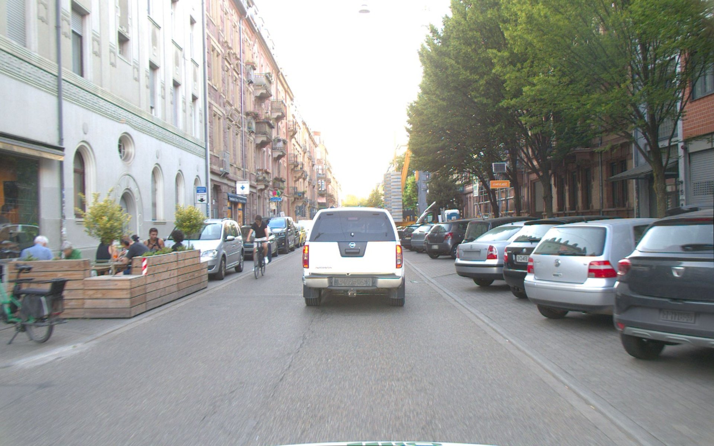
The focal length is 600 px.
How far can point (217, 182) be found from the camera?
32521 mm

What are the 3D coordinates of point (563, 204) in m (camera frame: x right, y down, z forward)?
(12.10, -0.86, 36.26)

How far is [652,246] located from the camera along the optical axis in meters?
6.01

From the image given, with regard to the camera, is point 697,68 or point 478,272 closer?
point 478,272

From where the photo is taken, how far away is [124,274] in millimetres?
11615

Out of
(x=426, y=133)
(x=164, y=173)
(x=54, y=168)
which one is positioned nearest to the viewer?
(x=54, y=168)

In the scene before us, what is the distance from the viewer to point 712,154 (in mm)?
21083

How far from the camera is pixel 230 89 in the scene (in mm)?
37524

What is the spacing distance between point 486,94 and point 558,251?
776 inches

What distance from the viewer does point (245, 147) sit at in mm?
41218

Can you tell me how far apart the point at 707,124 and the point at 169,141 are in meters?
20.4

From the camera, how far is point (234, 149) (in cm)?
3796

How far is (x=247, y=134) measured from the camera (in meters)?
42.0

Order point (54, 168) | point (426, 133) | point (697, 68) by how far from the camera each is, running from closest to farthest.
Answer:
point (54, 168)
point (697, 68)
point (426, 133)

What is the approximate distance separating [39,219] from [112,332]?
774 centimetres

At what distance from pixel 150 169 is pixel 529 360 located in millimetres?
18886

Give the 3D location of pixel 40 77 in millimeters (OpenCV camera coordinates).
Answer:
(-7899, -3315, 14705)

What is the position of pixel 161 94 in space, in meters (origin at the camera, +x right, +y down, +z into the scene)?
(-8.08, -4.76, 24.05)

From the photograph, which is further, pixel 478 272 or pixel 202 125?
pixel 202 125

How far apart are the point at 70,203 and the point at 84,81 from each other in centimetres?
348

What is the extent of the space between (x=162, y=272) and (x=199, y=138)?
782 inches

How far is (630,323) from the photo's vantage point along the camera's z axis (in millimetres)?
5938

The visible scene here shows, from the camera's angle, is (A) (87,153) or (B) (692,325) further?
(A) (87,153)
